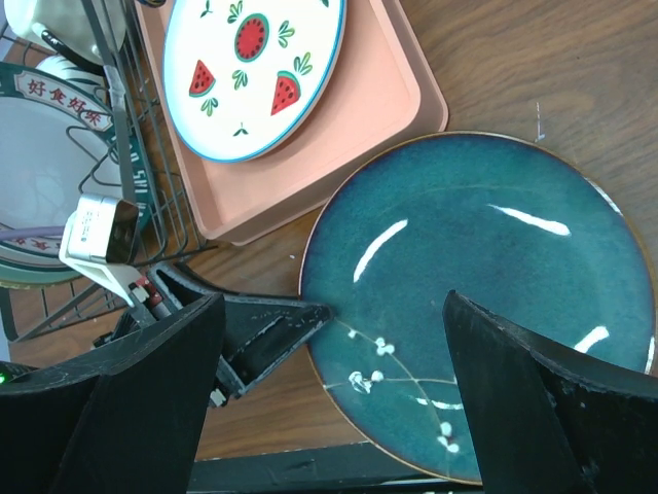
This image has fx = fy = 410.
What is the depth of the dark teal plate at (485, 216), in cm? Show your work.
Physical size ≈ 22.2 cm
Edge pixels: (325, 388), (609, 197)
Size in pixels = sqrt((609 - 325)^2 + (388 - 197)^2) = 342 px
Distance from the camera = focal length * physical size / size in pixels = 410 * 22.2 / 342 = 26.6 cm
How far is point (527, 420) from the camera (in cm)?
8.5
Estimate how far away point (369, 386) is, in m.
0.29
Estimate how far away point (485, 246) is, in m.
0.26
